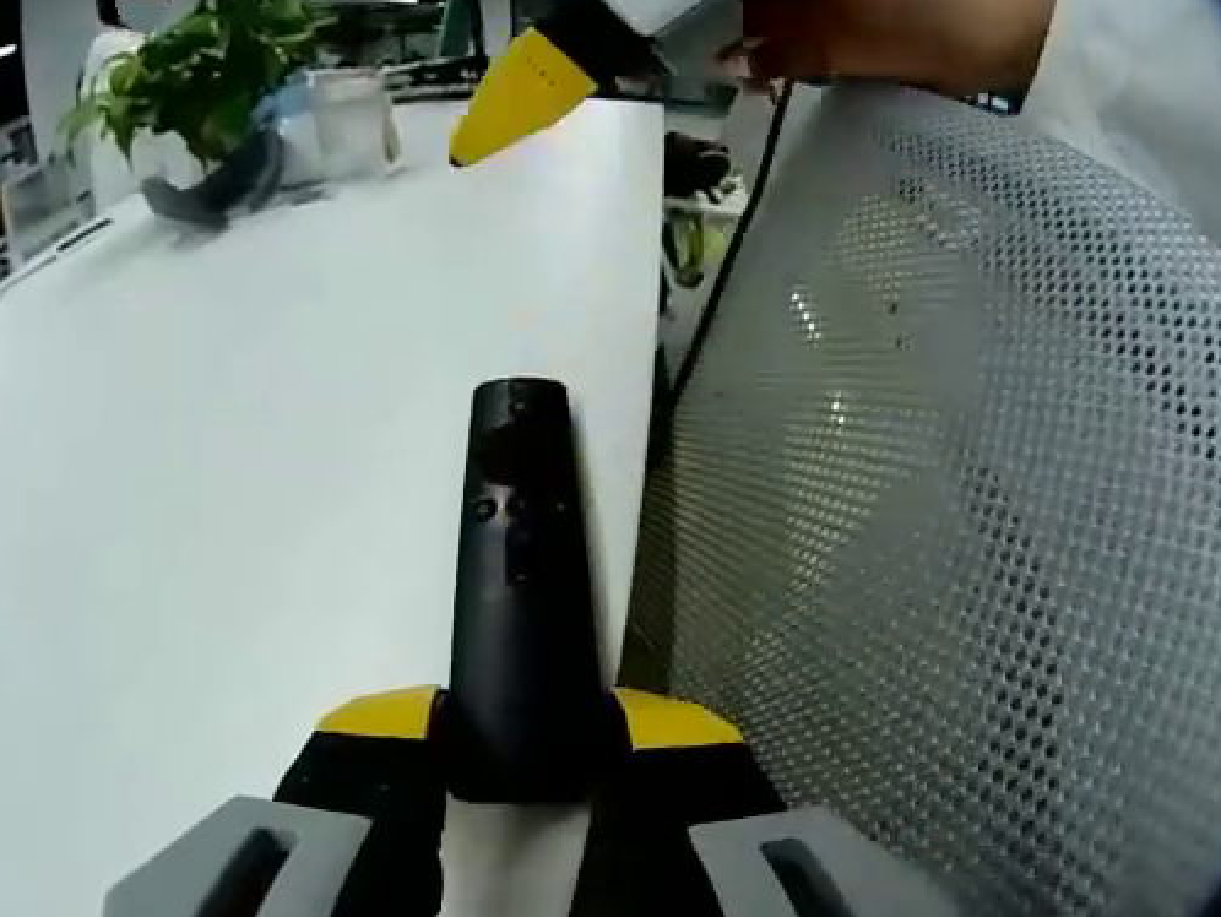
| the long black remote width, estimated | 3.3 cm. |
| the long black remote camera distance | 9.9 cm. |
